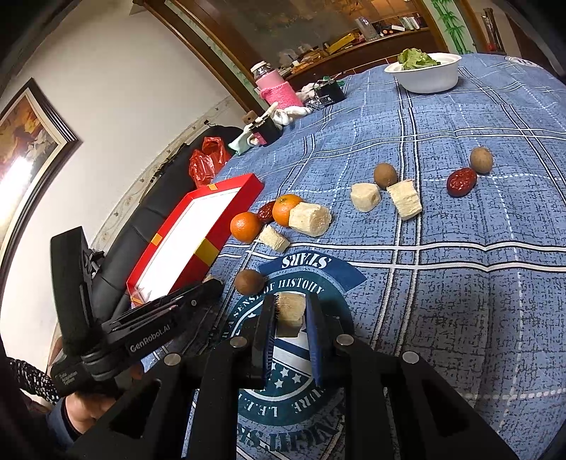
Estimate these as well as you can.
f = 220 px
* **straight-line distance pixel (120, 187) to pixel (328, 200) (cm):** 150.2
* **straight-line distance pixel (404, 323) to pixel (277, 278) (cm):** 10.9
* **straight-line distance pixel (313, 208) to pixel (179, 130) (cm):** 167.5
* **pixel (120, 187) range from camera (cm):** 109.7
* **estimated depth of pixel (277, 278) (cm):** 18.2
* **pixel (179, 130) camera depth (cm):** 134.5
